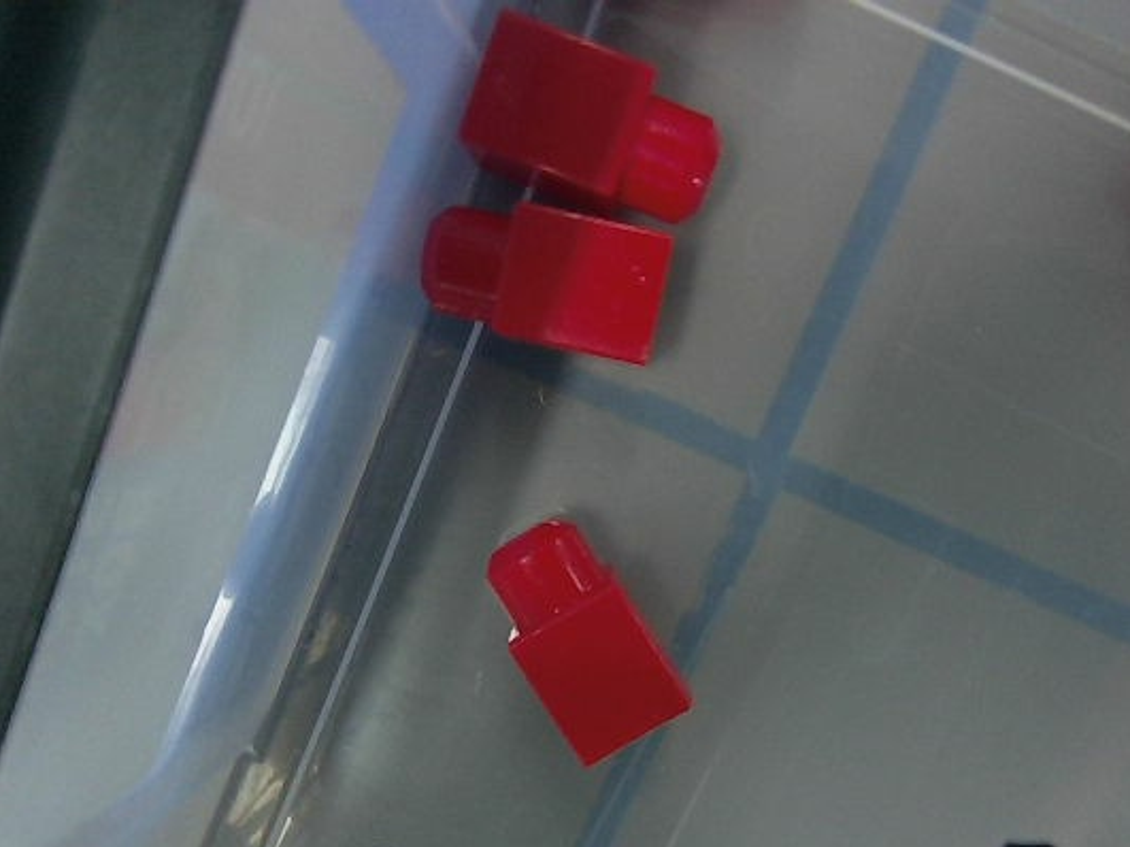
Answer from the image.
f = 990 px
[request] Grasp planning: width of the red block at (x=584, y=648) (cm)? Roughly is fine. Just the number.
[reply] 3
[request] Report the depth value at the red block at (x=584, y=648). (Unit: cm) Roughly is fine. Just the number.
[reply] 24
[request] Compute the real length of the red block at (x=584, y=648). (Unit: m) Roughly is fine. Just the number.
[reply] 0.06
